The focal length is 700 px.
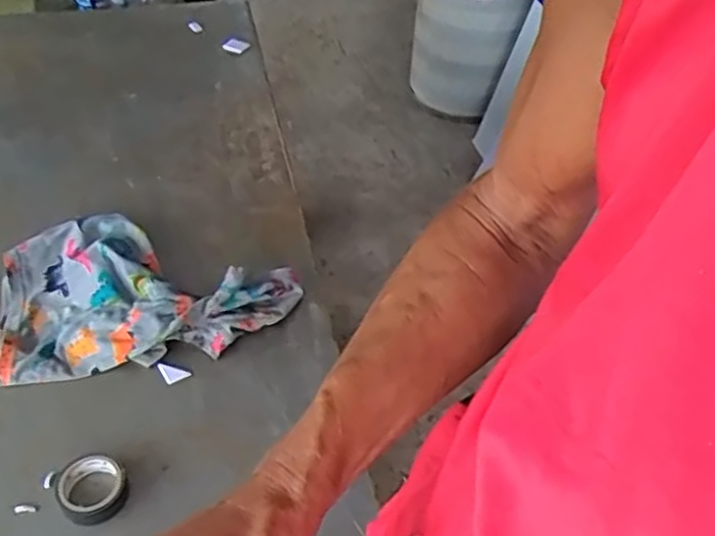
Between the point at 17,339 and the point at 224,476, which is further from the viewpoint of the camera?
the point at 17,339

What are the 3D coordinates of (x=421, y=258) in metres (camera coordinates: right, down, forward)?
(0.037, -0.006, 0.413)

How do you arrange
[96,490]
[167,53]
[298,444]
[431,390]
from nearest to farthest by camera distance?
[298,444] → [431,390] → [96,490] → [167,53]

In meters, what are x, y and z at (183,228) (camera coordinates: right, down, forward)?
(-0.200, -0.045, 0.795)

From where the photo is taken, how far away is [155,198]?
32.49 inches

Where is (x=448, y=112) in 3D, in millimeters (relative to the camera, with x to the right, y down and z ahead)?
(304, -524, 2379)

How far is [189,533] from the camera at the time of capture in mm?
293

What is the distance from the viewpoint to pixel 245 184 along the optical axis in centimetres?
87.0

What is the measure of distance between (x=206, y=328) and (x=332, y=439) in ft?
1.170

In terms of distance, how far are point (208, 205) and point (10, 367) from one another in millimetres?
299

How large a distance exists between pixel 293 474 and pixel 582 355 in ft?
0.475

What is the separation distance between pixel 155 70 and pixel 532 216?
31.98 inches

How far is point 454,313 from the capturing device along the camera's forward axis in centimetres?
39.7

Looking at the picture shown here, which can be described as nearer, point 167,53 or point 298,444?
point 298,444

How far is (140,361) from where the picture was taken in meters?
0.647

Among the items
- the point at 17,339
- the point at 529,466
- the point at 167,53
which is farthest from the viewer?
the point at 167,53

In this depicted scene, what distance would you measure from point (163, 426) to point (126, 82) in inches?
23.74

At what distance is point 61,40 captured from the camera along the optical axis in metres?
1.052

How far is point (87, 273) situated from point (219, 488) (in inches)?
10.42

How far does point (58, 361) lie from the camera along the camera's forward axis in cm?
64.4

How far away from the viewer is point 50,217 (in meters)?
0.796

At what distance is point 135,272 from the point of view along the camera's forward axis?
0.702 m

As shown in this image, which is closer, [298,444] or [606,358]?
[606,358]
